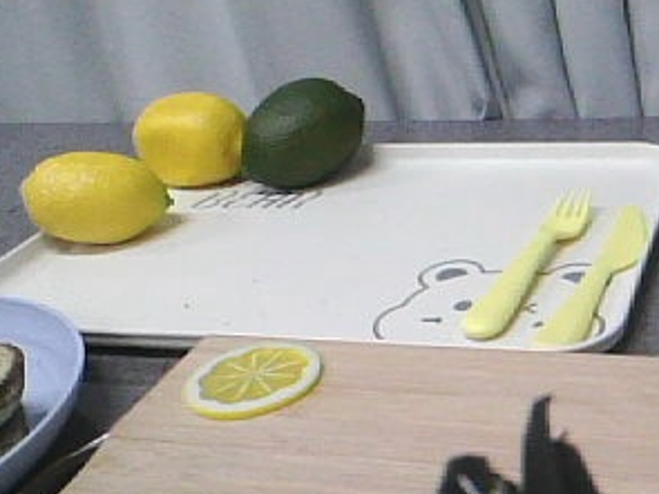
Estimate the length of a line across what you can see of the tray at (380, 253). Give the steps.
Real size ≈ 35.1 cm
Opposite edges: (14, 249), (599, 244)
Size in pixels = √((599 - 14)² + (249 - 244)²) = 585 px
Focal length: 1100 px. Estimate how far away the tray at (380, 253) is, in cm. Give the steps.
Depth = focal length · real size / size in pixels = 1100 · 35.1 / 585 = 66.0 cm
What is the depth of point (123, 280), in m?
0.633
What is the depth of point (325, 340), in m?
0.510
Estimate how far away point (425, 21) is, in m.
0.828
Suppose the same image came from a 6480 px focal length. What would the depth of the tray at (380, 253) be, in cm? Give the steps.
Depth = focal length · real size / size in pixels = 6480 · 35.1 / 585 = 388.8 cm
